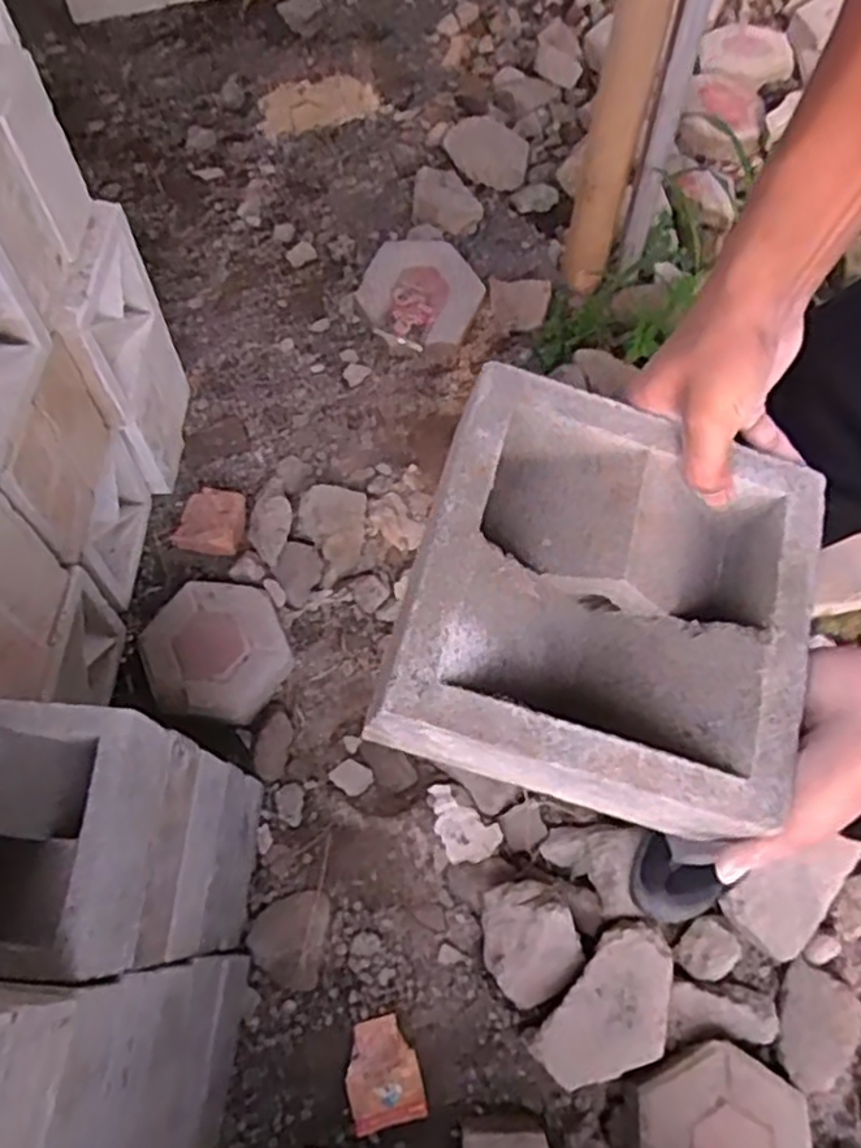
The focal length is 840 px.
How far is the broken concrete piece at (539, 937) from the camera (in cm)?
102.4
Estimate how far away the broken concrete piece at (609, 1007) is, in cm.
99.3
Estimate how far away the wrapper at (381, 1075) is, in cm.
99.9
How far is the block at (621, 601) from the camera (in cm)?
43.8
